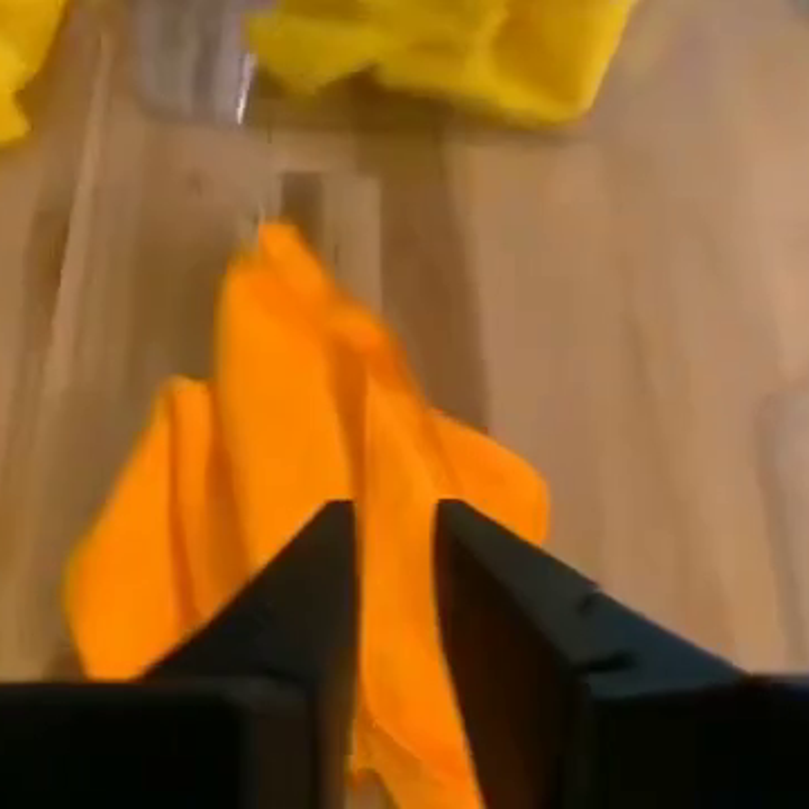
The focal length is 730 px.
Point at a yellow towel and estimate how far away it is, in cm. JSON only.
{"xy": [508, 57], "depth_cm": 32.8}
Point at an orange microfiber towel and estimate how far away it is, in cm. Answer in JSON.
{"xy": [308, 428], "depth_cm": 25.8}
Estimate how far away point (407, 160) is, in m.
0.34
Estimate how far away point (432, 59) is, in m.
0.33
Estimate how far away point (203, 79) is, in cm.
34.2
